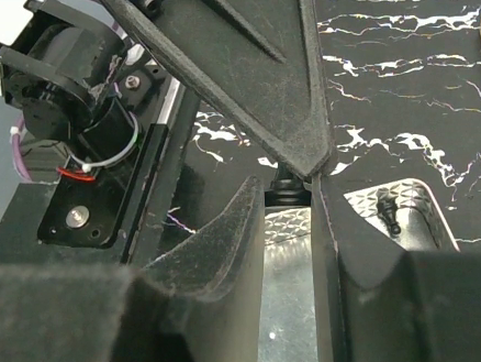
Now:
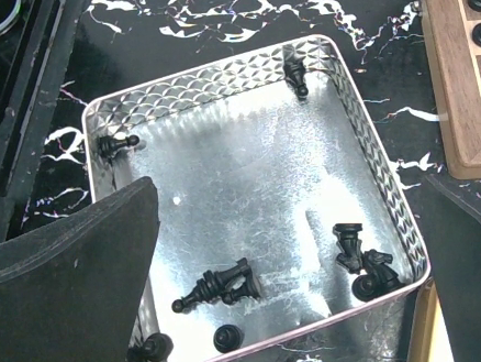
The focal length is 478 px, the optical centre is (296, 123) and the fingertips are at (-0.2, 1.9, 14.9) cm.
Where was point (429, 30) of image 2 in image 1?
out of view
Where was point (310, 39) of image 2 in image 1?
[404, 182]
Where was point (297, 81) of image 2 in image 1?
[389, 220]
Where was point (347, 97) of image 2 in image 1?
[440, 238]
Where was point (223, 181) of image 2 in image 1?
[317, 318]
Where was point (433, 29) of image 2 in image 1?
out of view
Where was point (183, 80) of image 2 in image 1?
[285, 218]
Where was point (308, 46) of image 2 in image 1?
[401, 188]
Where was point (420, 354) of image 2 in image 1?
out of view
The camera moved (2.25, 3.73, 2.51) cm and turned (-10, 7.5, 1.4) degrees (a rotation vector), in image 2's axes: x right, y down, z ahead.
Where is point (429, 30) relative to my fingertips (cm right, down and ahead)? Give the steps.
In image 1: out of view, so can't triangulate
Depth by eye: about 35.8 cm
Right of the camera = (x - centre x) * depth / focal length = (429 - 296) * 35.8 / 478 = 10.0 cm
Down from the camera = (y - centre y) * depth / focal length = (30 - 123) * 35.8 / 478 = -7.0 cm
From the fingertips = (right, down, depth) - fingertips = (10.0, -7.0, 35.8) - (-0.2, 1.9, 14.9) = (10.2, -8.9, 20.9) cm
If I closed now, would that point be between the fingertips? no
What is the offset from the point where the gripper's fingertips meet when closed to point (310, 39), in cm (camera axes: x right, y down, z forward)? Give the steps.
In image 1: (404, 182)
Lens distortion: small
With the camera's turn undone = (404, 182) rotated by (10, -7.5, -1.4) degrees = (340, 96)
Parallax in y = 96 - 39 = 57 px
Pixels from centre = 96 - 123 = -27 px
Depth = (focal length * move down - pixels from centre * move ahead) / parallax = (478 * 3.73 - (-27) * 2.51) / 57 = (1782.94 - (-67.77)) / 57 = 1850.71 / 57 = 32.5 cm
Right of the camera = (x - centre x) * depth / focal length = (310 - 296) * 32.5 / 478 = 1.0 cm
Down from the camera = (y - centre y) * depth / focal length = (39 - 123) * 32.5 / 478 = -5.7 cm
From the fingertips = (right, down, depth) - fingertips = (1.0, -5.7, 32.5) - (-0.2, 1.9, 14.9) = (1.2, -7.6, 17.6) cm
If I closed now, would that point be between the fingertips? no
